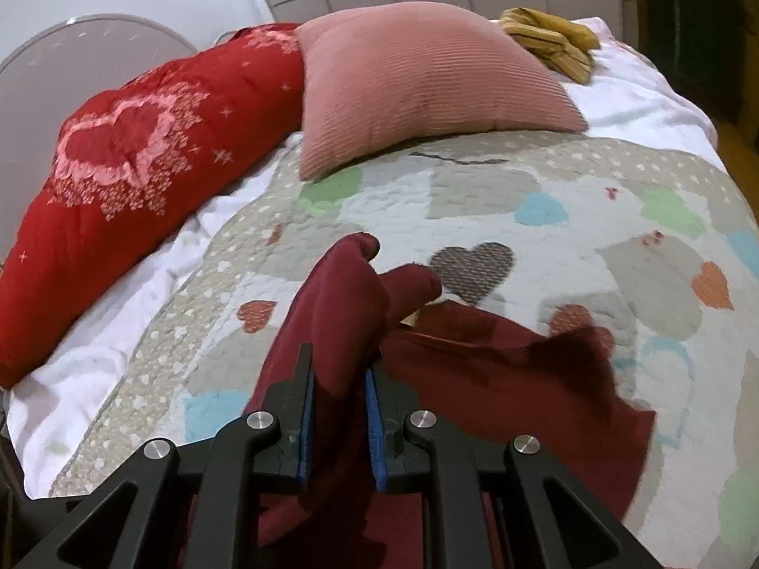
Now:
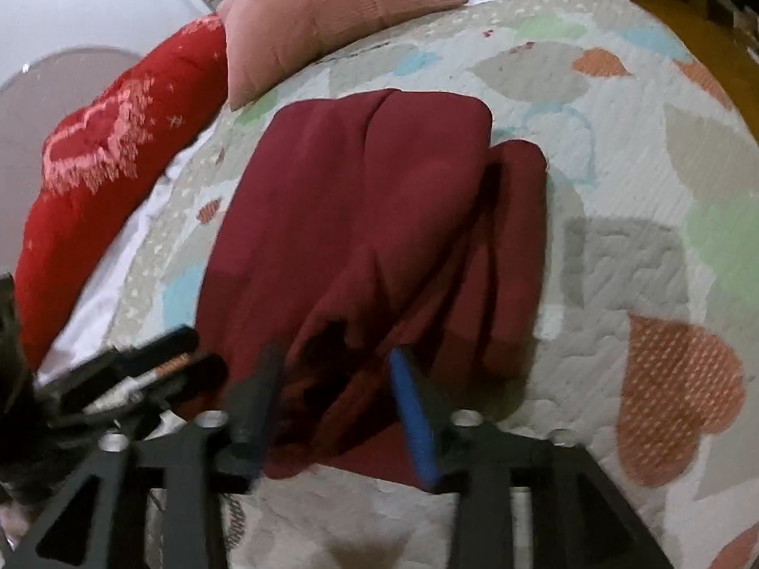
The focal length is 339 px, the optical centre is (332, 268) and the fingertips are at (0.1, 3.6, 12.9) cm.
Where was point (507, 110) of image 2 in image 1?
[633, 335]
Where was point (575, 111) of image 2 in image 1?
[685, 353]
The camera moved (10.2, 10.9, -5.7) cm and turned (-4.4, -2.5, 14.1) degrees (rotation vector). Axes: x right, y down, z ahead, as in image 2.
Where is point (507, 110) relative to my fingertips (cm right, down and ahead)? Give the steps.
Match in image 1: (633, 335)
Lens distortion: too large to triangulate
Depth ≈ 23.1 cm
Right of the camera ≈ 14.5 cm
Down from the camera ≈ -13.1 cm
From the fingertips = (right, down, depth) − fingertips = (14.5, -13.1, 23.1) − (0.1, 3.6, 12.9) = (14.4, -16.7, 10.2) cm
Between the fingers? no
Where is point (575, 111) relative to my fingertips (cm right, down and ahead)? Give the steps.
Match in image 1: (685, 353)
Lens distortion: too large to triangulate
Depth ≈ 19.4 cm
Right of the camera ≈ 19.1 cm
Down from the camera ≈ -12.4 cm
From the fingertips = (right, down, depth) − fingertips = (19.1, -12.4, 19.4) − (0.1, 3.6, 12.9) = (19.0, -16.0, 6.5) cm
Between the fingers? no
